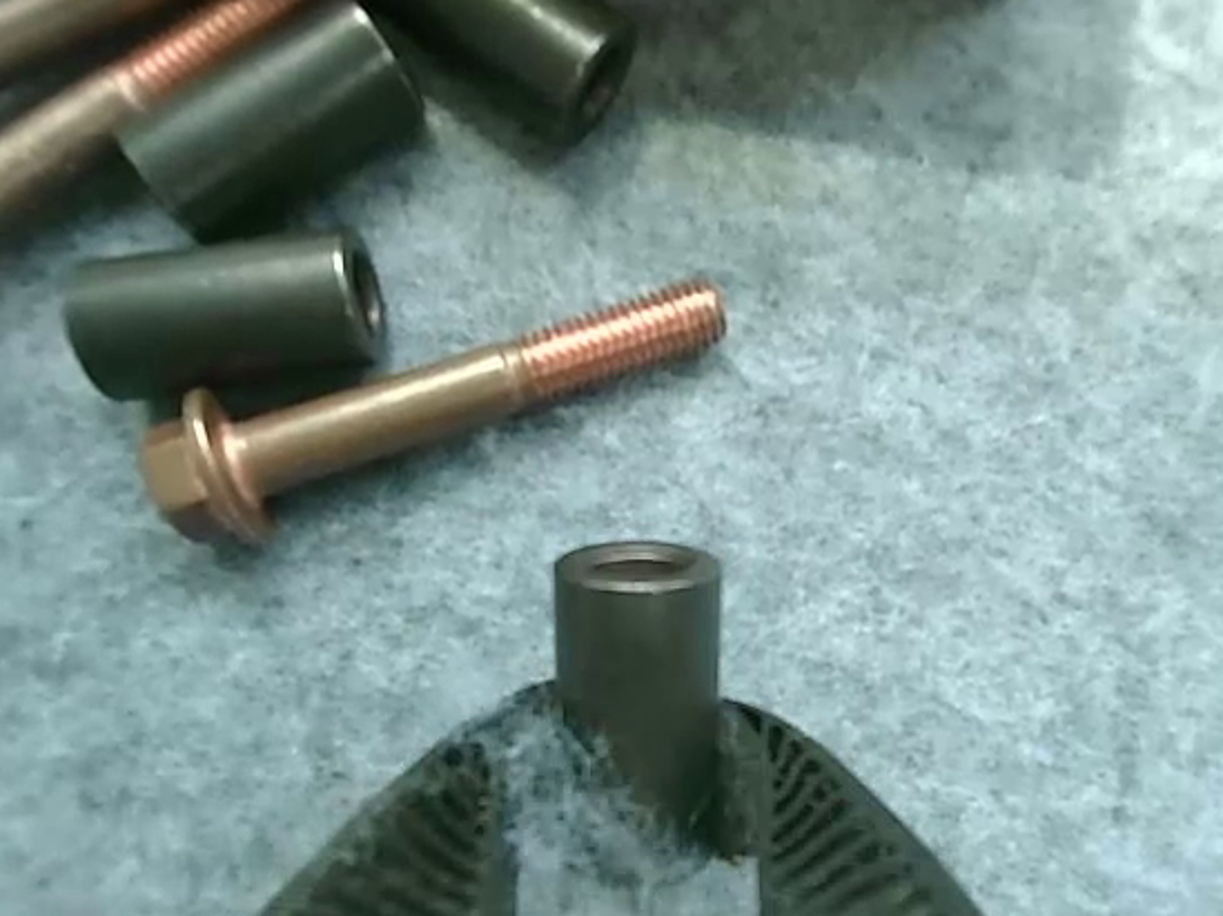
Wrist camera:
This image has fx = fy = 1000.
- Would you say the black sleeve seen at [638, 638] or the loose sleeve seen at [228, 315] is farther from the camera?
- The loose sleeve is deeper.
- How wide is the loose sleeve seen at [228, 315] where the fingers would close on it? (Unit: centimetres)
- I'd say 1.7 centimetres.
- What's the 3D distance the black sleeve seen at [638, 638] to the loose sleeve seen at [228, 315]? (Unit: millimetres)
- About 66 millimetres apart.
